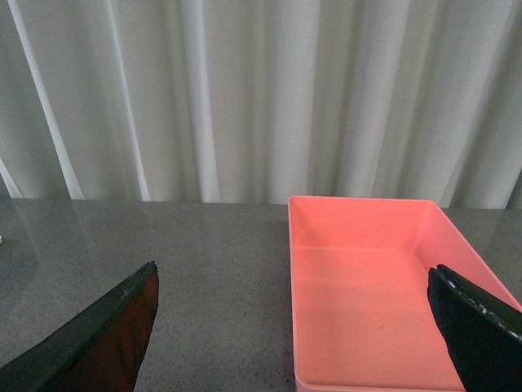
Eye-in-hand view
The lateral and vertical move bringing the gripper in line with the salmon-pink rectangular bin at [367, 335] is 13.4cm to the right and 30.4cm down.
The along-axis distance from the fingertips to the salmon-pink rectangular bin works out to 20.8cm.
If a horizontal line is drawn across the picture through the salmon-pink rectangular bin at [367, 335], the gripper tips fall above it.
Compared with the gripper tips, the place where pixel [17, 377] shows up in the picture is lower.
